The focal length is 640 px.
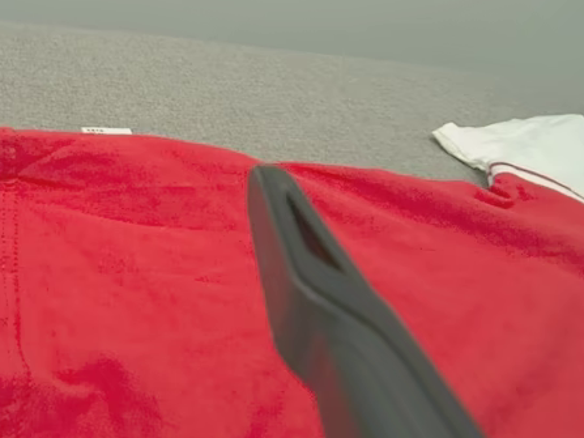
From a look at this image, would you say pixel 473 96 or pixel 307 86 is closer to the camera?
pixel 307 86

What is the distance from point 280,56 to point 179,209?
0.229 m

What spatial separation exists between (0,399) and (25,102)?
173 mm

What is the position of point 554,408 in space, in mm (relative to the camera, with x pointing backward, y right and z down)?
(-270, 90, 67)

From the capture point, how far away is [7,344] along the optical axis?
0.605 ft

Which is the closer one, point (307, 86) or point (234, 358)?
point (234, 358)

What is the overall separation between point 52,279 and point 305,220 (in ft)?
0.488

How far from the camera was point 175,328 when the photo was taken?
0.224 meters

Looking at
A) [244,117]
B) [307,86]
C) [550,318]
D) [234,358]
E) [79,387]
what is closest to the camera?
[79,387]

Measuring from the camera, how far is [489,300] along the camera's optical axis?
298mm

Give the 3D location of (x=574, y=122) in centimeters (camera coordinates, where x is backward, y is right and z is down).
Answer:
(-46.6, 17.4, -6.4)

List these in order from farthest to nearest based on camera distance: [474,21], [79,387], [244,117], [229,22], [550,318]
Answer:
1. [474,21]
2. [229,22]
3. [244,117]
4. [550,318]
5. [79,387]

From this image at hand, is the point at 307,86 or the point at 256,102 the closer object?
the point at 256,102

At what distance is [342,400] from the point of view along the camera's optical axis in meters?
0.079

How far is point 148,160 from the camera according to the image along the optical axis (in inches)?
10.22

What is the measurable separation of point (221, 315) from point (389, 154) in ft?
0.562

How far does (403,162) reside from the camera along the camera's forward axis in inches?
14.57

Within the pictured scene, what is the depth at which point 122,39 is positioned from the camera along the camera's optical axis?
404 mm

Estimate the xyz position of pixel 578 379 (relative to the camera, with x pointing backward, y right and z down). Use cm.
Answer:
(-28.6, 10.4, 5.9)

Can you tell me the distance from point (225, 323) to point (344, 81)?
25.5 centimetres

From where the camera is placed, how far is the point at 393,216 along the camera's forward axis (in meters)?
0.314

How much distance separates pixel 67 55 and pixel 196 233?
16.5 centimetres

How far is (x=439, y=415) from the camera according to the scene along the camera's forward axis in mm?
74
